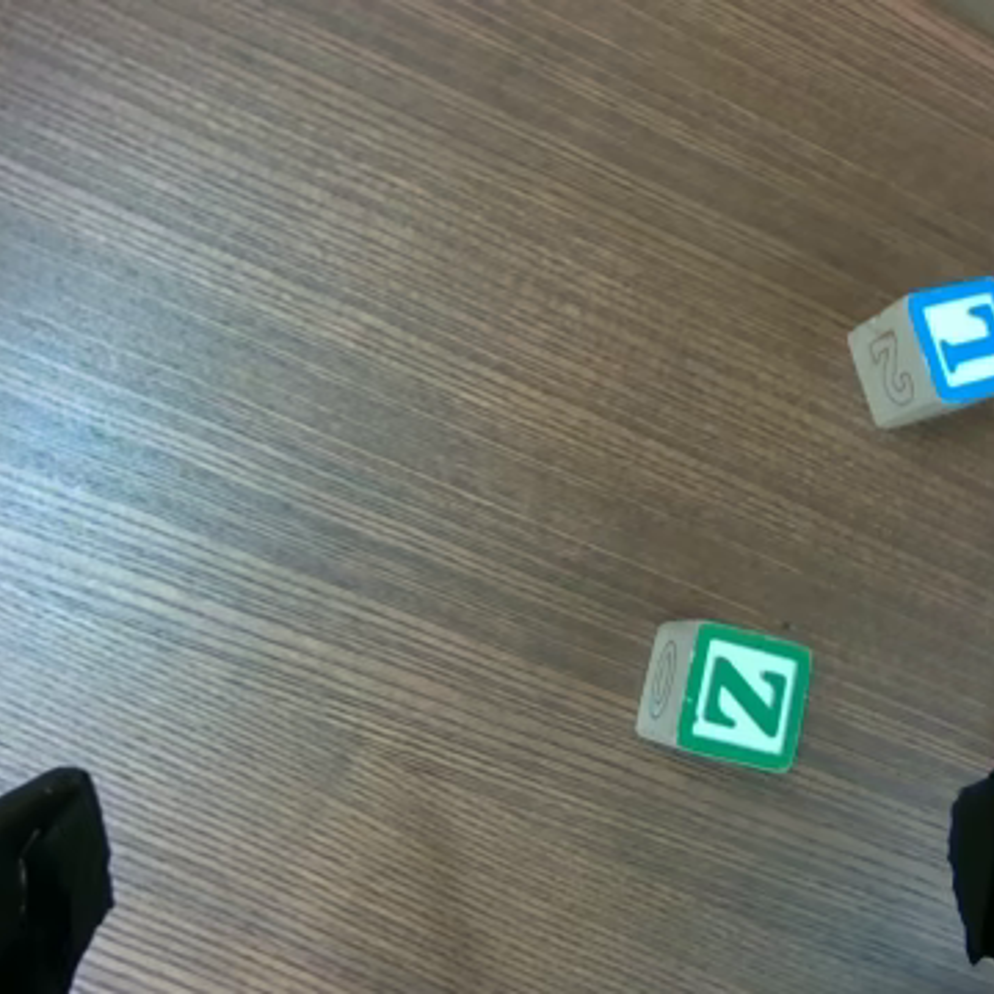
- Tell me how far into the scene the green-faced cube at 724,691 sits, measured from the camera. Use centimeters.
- approximately 20.8 centimeters
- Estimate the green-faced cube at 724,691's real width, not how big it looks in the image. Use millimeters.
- approximately 39 millimeters
